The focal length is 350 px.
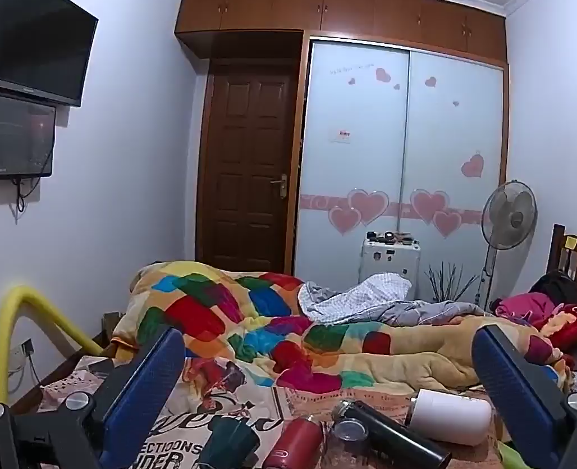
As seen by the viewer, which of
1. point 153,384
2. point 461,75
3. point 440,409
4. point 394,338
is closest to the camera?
point 153,384

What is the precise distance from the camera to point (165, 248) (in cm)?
274.3

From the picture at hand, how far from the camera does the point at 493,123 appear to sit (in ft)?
7.056

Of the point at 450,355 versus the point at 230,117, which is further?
the point at 230,117

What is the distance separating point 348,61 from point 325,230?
122.8 centimetres

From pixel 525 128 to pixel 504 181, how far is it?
0.459 metres

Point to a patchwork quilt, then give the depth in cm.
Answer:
(272, 318), 117.9 cm

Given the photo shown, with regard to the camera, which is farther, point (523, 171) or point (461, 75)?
point (461, 75)

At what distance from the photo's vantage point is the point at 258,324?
44.49 inches

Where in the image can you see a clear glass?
(346, 455)

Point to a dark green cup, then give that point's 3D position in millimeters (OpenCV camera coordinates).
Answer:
(228, 447), at (-93, 299, 418)

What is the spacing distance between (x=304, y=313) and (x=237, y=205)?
200.2 centimetres

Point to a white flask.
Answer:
[450, 416]

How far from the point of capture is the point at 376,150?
229.6 centimetres

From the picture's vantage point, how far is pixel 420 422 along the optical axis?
46.7cm

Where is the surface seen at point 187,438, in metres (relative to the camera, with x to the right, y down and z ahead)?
(-0.181, 0.342, 0.494)

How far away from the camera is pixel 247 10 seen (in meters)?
2.199

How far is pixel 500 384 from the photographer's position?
88 millimetres

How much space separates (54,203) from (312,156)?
1669 millimetres

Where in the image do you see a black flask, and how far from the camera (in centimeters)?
[393, 441], 43.0 centimeters

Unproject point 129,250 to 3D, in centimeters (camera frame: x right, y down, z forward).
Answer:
(-106.0, 10.9, 212.8)

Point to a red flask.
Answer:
[293, 452]

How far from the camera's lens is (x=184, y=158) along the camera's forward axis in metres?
2.965
